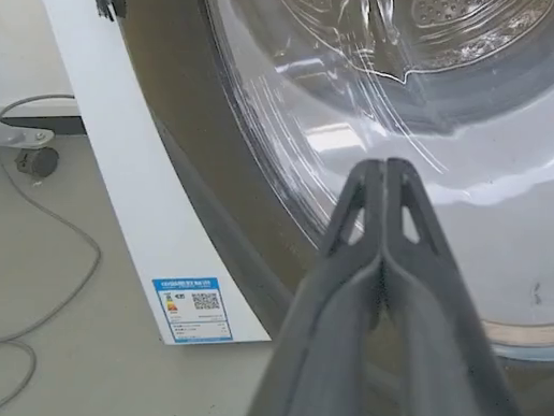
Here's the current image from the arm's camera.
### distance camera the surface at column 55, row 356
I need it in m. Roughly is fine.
0.74 m

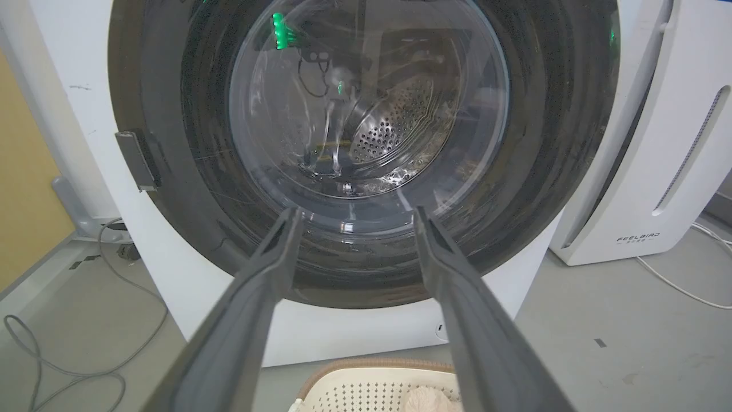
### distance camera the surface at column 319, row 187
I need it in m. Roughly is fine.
0.39 m

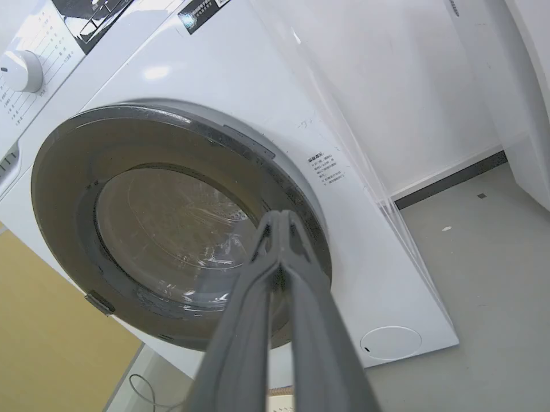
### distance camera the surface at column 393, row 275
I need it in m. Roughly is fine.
0.45 m

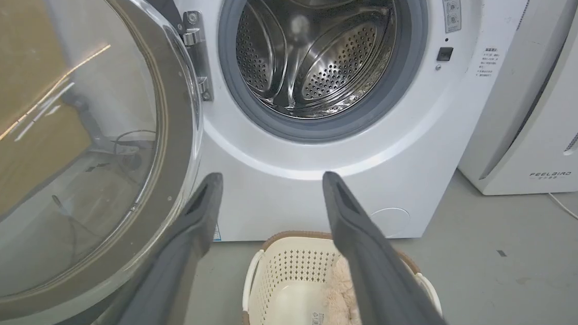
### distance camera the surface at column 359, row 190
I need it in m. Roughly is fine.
0.56 m

